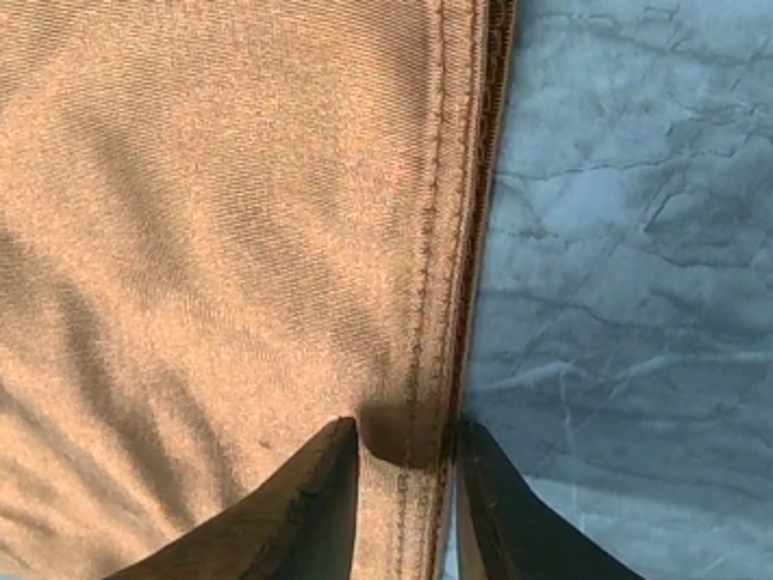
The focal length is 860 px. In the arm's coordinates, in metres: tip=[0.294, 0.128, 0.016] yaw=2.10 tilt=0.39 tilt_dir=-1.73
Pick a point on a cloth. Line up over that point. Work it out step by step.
Cloth: at (109, 116)
Going straight down, the gripper lands at: (405, 439)
Gap right in the picture ≈ -0.047 m
Gap up in the picture ≈ 0.053 m
Picture right, in the arm's axes = (cos(yaw), sin(yaw)) = (cos(2.10), sin(2.10)) = (-0.505, 0.863)
Picture up, in the arm's axes = (-sin(yaw), cos(yaw)) = (-0.863, -0.505)
Move = gap right × picture right + gap up × picture up = -0.047 × (-0.505, 0.863) + 0.053 × (-0.863, -0.505) = (-0.022, -0.067) m
Goal = tip + move = (0.294, 0.128) + (-0.022, -0.067) = (0.272, 0.061) m
Length of the move = √((-0.022)² + (-0.067)²) = 0.071 m
Lined up already (within 0.02 m)? 0.071 ≥ 0.02, so no
